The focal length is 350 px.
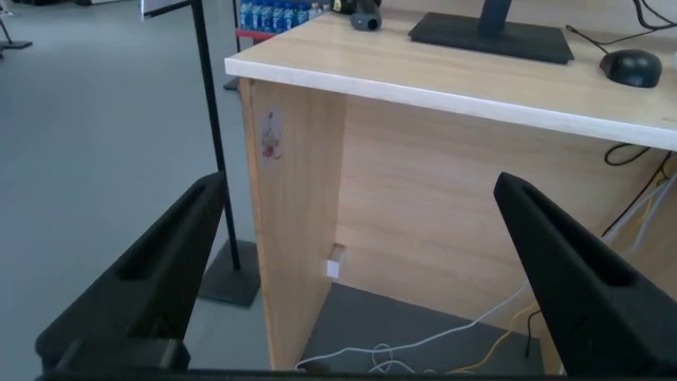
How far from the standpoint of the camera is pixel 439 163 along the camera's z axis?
0.86 m

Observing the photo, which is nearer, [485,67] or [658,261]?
[485,67]

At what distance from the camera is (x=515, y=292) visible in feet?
3.37

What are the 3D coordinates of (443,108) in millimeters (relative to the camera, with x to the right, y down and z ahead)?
(112, -92, 359)

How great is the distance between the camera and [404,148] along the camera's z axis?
0.86m

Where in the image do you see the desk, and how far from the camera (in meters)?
(424, 87), 0.361 meters

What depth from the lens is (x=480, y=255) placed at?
989 mm

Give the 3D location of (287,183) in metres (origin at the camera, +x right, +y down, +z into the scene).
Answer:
(-0.094, -0.023, 0.633)

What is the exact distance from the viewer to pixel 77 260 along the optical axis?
4.416ft

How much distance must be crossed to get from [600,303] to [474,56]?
0.45m

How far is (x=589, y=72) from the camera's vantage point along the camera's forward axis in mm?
435

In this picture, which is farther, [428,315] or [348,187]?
[428,315]

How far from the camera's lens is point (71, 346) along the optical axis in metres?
0.06

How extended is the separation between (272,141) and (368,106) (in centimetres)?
37.3

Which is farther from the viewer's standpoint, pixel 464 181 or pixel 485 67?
pixel 464 181

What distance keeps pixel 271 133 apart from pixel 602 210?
810 millimetres

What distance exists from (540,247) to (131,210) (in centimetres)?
175.4

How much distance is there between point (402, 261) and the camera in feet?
3.56
